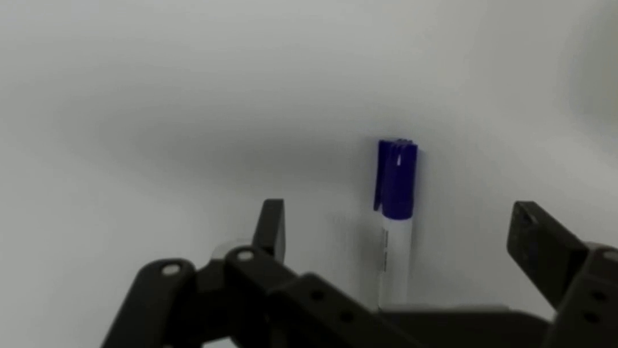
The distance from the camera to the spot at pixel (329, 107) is 20.3 centimetres.
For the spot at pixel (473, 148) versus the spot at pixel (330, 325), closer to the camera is the spot at pixel (330, 325).
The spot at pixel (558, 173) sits 19.9 centimetres from the camera.
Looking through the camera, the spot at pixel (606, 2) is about 17.4 centimetres away.
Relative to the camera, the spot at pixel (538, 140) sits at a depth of 19.6 centimetres.
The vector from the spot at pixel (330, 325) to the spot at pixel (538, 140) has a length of 16.0 centimetres.
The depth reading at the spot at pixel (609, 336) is 7.8 centimetres.
